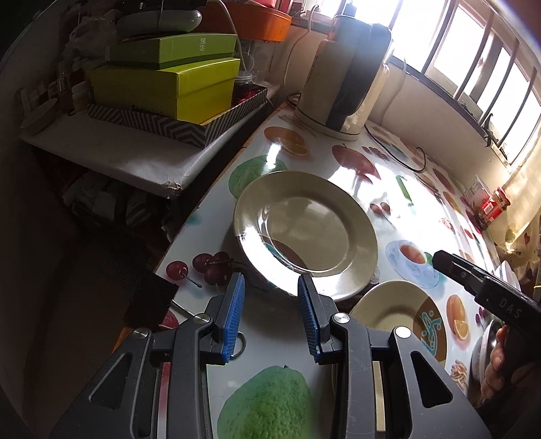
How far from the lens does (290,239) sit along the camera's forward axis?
19.0 cm

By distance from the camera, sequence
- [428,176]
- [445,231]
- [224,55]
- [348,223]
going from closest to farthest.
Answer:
1. [348,223]
2. [224,55]
3. [445,231]
4. [428,176]

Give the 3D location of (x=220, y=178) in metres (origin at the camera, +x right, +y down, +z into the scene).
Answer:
(-0.055, -0.055, 0.228)

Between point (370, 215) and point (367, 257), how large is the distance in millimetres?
80

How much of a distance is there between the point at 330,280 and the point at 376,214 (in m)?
0.138

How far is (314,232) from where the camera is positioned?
20.1 cm

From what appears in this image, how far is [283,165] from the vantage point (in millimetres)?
260

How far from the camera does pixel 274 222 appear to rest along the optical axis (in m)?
0.196

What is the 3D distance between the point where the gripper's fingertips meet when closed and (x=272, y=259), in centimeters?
3.6

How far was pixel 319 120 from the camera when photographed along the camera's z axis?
335 mm

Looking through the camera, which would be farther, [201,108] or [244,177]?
[201,108]

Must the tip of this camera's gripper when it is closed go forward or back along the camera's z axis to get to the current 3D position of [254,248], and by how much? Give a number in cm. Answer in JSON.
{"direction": "forward", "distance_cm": 3.5}

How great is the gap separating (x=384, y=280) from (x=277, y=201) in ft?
0.477

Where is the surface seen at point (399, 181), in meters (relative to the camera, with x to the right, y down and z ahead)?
(0.242, -0.083, 0.324)

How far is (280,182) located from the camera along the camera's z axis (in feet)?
0.719

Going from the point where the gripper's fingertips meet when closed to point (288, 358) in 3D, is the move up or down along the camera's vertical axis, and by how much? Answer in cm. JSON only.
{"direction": "down", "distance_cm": 6.8}

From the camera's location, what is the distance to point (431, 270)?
0.219 metres

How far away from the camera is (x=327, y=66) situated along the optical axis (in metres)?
0.261

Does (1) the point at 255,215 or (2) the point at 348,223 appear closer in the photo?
(1) the point at 255,215

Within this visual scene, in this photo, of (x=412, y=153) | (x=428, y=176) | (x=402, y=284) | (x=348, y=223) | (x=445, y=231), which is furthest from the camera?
(x=412, y=153)

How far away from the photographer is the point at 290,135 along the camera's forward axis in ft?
1.026

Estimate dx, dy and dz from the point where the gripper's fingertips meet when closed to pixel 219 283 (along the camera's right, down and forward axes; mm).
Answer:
(-40, 12, 31)

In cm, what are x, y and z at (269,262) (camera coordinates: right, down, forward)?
(0.1, 2.8, 16.3)

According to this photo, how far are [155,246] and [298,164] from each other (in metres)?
0.401

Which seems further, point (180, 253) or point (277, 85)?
point (277, 85)

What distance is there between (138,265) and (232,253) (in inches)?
29.71

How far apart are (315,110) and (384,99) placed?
1.030 ft
